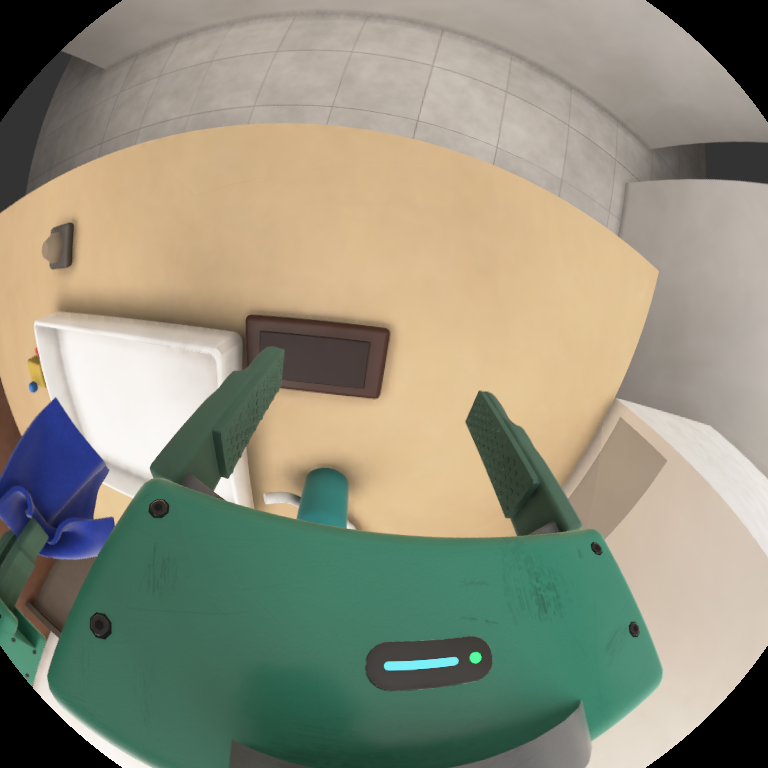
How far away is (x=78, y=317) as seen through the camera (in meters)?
0.22

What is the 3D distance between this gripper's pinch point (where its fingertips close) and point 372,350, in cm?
15.3

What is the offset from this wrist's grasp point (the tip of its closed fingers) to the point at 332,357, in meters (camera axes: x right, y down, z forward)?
(-0.053, -0.030, 0.145)

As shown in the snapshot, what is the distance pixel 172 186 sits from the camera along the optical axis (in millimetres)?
200

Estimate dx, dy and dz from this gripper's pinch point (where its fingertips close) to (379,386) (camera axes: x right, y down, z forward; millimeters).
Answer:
(-4, 1, 168)

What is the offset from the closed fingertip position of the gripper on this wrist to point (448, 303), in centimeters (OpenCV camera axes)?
(7.1, -8.9, 14.2)

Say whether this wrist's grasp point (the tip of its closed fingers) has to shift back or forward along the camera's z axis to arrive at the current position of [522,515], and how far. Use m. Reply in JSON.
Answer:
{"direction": "back", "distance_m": 0.055}

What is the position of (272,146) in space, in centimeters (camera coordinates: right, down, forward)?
(-11.5, -24.5, 19.9)

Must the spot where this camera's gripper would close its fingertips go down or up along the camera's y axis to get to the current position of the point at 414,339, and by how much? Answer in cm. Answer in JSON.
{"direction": "up", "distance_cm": 5.1}

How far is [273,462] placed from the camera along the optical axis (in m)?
0.37

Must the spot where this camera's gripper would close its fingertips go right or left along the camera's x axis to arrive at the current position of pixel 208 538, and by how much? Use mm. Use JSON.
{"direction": "left", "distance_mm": 27}

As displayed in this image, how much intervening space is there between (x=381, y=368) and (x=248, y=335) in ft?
0.50

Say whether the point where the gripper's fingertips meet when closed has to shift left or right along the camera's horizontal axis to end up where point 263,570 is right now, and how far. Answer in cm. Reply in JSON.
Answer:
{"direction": "left", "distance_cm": 1.7}

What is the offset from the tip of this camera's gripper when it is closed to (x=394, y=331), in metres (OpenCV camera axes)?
(0.013, -0.059, 0.153)

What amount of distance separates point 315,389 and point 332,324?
0.08 meters

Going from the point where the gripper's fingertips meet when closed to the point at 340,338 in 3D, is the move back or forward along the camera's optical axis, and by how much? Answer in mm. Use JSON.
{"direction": "forward", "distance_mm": 138}

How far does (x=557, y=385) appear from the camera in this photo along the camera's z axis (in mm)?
342

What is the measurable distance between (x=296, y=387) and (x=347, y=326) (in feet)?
0.30

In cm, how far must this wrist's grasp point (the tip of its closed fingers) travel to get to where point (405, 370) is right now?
17.7

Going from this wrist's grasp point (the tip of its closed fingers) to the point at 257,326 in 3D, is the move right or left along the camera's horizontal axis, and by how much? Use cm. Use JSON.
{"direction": "left", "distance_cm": 13.3}
